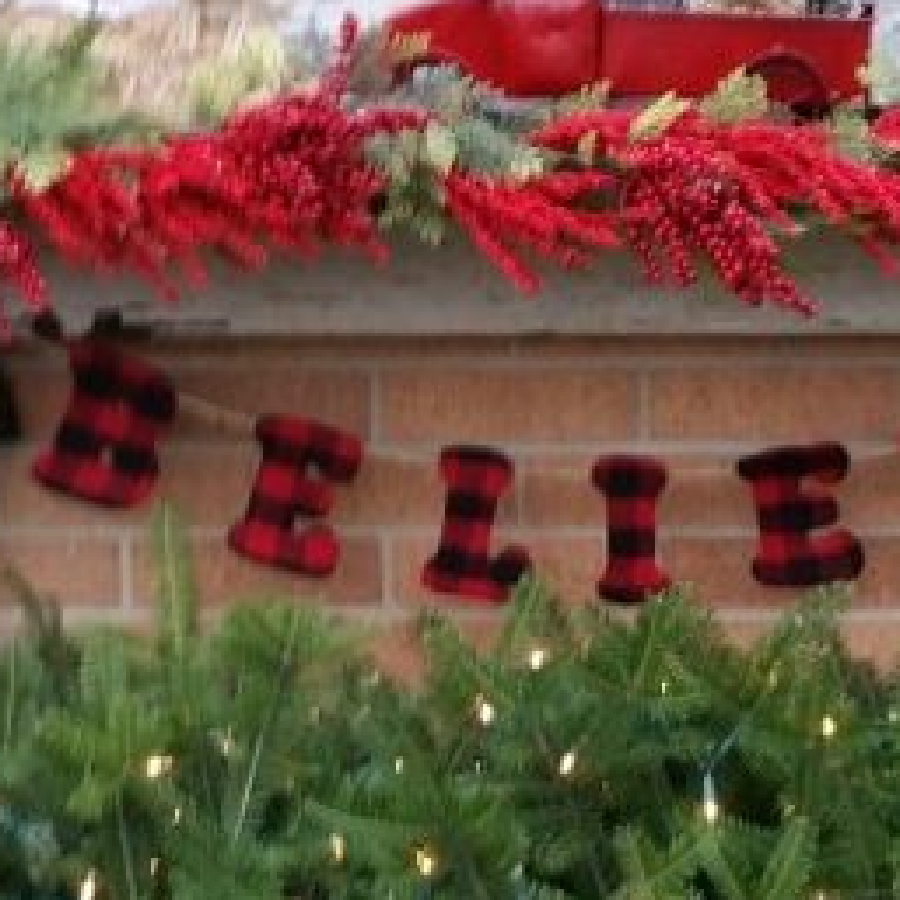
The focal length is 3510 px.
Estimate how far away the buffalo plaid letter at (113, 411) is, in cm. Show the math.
Edges: (125, 333), (70, 503)
Physical size ≈ 17.4 cm
Apparent size = sqrt((125 - 70)^2 + (503 - 333)^2) = 179 px
Depth = focal length * physical size / apparent size = 3510 * 17.4 / 179 = 341.2 cm
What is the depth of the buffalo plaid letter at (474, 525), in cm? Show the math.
Edges: (492, 447), (471, 604)
Physical size ≈ 15.4 cm
Apparent size = sqrt((492 - 471)^2 + (604 - 447)^2) = 158 px
Depth = focal length * physical size / apparent size = 3510 * 15.4 / 158 = 342.1 cm
